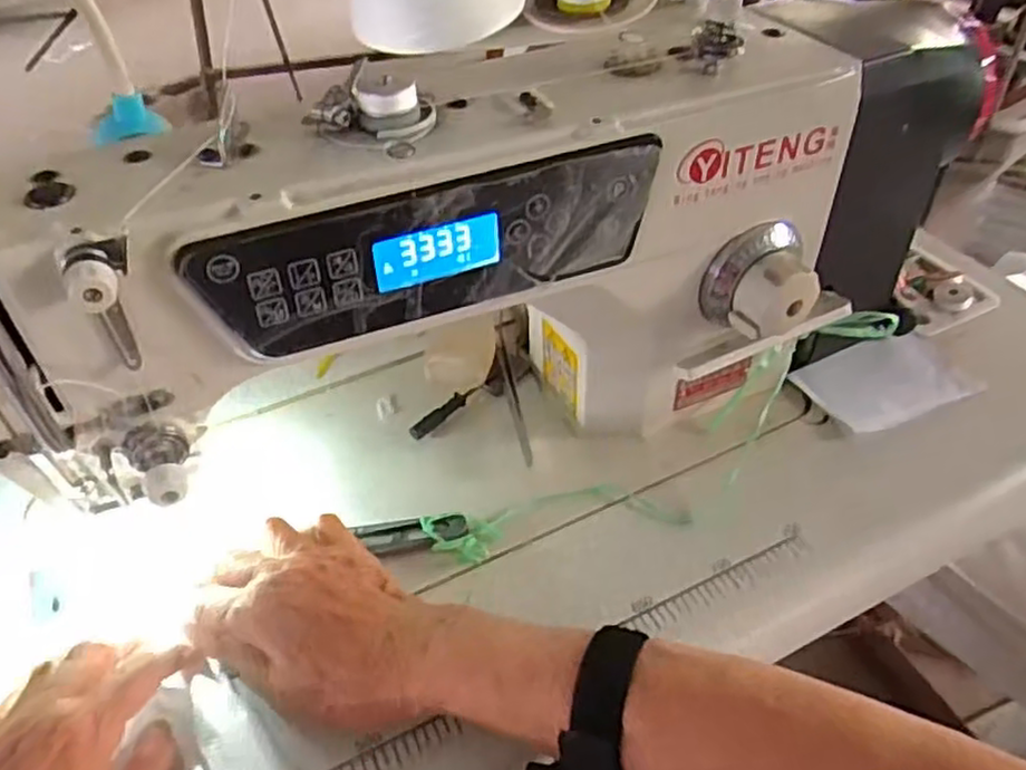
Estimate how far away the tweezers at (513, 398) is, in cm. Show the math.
Opposite edges: (509, 310), (526, 465)
True size parallel to the image plane ≈ 10.4 cm
Size in the image = √((526 - 509)² + (465 - 310)²) = 156 px
Focal length ≈ 790 px
Depth = focal length · true size / size in the image = 790 · 10.4 / 156 = 52.7 cm
